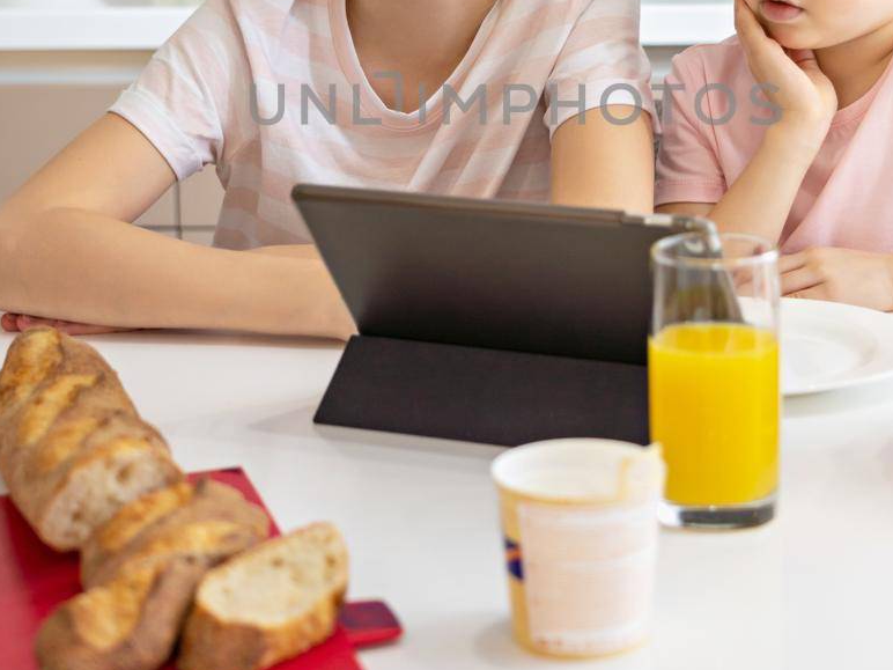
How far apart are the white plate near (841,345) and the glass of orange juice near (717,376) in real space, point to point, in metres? 0.349 metres or so.
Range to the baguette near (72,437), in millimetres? It's roughly 1525 millimetres from the lens.
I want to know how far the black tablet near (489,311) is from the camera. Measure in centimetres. It's 167.9 centimetres away.
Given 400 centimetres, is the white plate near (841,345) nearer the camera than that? Yep
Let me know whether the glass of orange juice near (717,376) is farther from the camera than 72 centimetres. Yep
